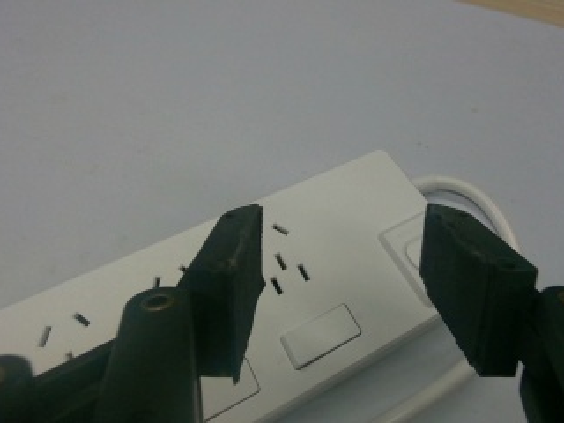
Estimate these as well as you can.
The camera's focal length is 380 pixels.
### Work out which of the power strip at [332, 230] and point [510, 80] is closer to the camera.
power strip at [332, 230]

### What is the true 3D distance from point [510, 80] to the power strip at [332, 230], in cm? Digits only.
19.5

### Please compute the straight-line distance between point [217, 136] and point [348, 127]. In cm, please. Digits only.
8.3

